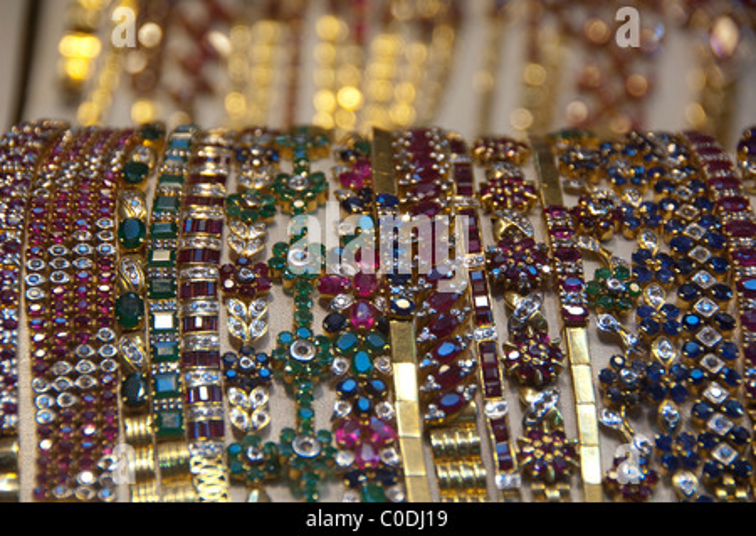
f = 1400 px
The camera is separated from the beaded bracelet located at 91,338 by 28.9 cm.
